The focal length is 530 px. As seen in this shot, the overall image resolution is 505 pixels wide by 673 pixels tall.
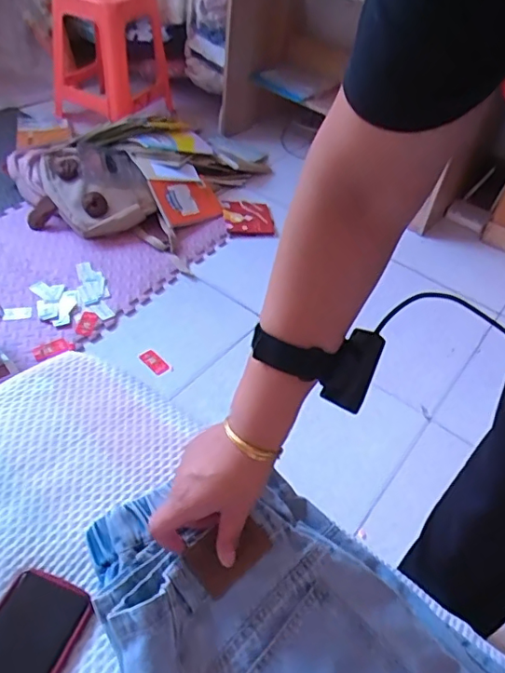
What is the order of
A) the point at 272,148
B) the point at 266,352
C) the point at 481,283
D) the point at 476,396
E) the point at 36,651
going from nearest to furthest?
the point at 266,352 → the point at 36,651 → the point at 476,396 → the point at 481,283 → the point at 272,148

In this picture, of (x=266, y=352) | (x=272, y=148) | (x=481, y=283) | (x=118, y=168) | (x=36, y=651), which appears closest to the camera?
(x=266, y=352)

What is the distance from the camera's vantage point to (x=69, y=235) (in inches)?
69.26

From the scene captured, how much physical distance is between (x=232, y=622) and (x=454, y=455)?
0.94 metres

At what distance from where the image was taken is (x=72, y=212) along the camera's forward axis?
1.70m

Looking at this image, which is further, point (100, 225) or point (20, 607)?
point (100, 225)

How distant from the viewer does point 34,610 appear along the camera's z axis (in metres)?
0.51

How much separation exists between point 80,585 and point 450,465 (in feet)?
3.15

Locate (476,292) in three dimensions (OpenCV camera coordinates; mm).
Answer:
(818, -160, 1938)

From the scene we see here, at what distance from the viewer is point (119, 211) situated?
67.56 inches

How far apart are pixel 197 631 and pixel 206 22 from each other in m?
2.23

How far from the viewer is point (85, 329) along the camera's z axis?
4.722 ft

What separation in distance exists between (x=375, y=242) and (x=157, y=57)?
2287 millimetres

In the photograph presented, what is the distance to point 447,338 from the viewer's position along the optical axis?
147.1 cm

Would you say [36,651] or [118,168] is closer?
[36,651]

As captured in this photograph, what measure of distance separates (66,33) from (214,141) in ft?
2.46

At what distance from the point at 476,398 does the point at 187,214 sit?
1074 millimetres

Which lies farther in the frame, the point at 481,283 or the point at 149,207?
the point at 481,283

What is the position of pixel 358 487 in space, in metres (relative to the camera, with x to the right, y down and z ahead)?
(0.238, 0.339, 1.200)

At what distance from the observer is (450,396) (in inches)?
54.66

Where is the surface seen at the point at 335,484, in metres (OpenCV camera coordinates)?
(0.185, 0.329, 1.187)

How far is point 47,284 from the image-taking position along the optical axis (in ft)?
5.20

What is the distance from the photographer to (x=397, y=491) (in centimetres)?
119.2
